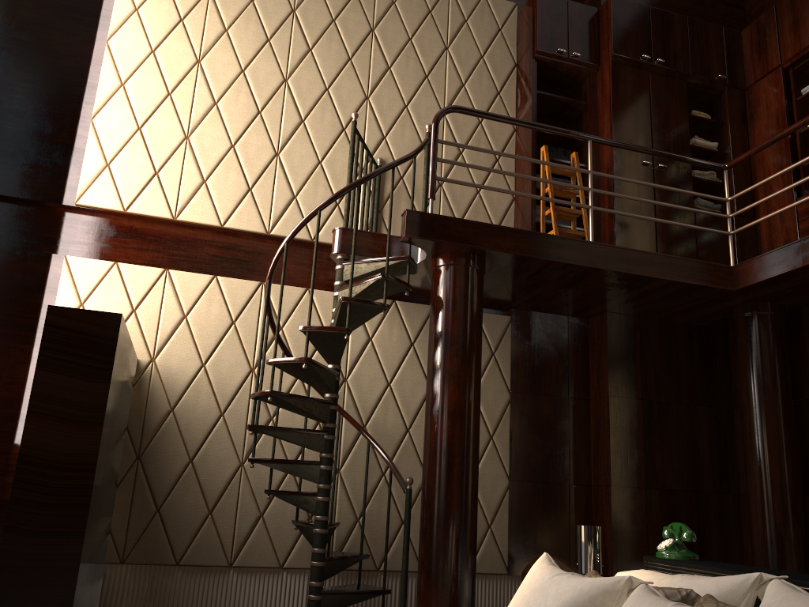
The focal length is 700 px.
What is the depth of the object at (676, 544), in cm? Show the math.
Edge pixels: (655, 555), (698, 555)
Actual span ≈ 16.1 cm
Span in pixels = 698 - 655 = 43 px
Depth = focal length × actual span / span in pixels = 700 × 16.1 / 43 = 262.1 cm
